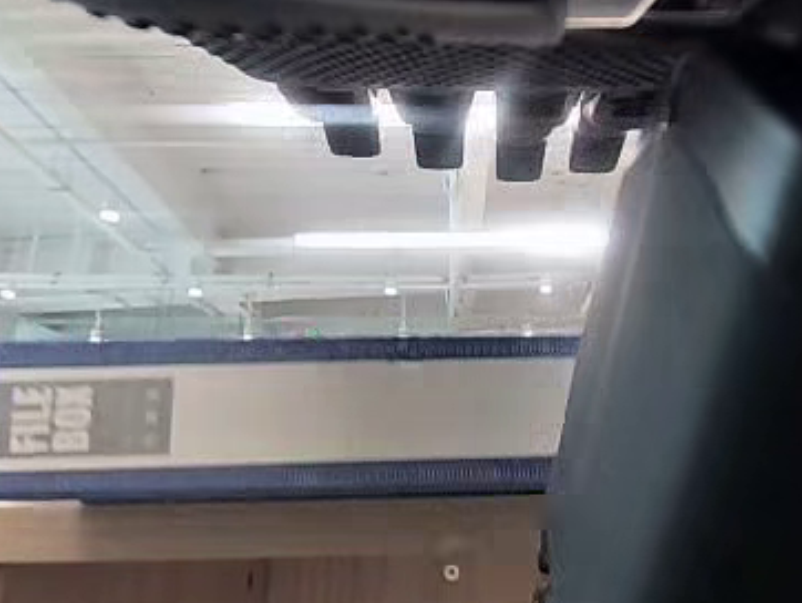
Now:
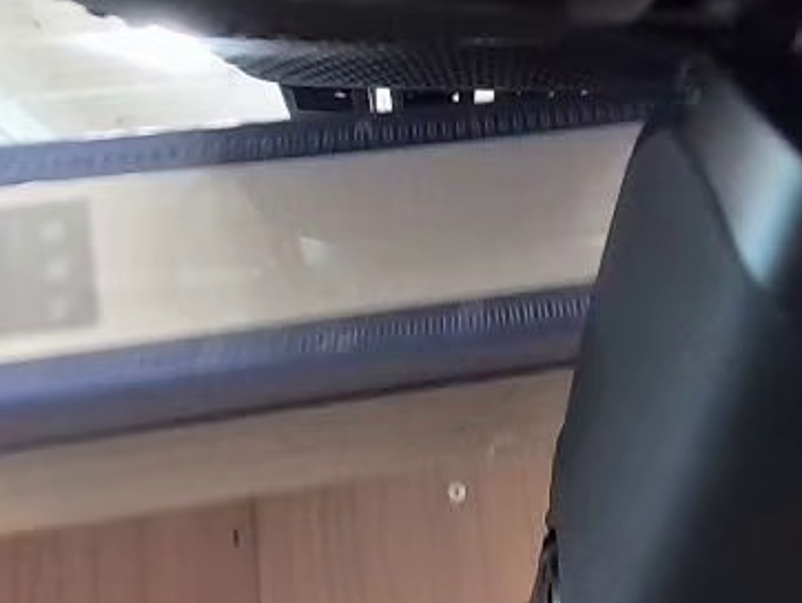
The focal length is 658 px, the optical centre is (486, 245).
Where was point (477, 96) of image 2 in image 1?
[462, 335]
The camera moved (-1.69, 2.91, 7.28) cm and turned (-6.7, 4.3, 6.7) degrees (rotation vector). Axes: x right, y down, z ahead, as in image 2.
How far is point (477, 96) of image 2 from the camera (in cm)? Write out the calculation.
Same point in image 1: (462, 335)
Lens distortion: small
Corrected for the turn = (462, 335) rotated by (6.7, -4.3, -6.7) degrees = (419, 263)
Parallax in y = 263 - 96 = 167 px
Pixels from centre = 263 - 245 = 18 px
Depth = (focal length * move down - pixels from centre * move ahead) / parallax = (658 * 2.91 - 18 * 7.28) / 167 = (1914.78 - 131.04) / 167 = 1783.74 / 167 = 10.7 cm
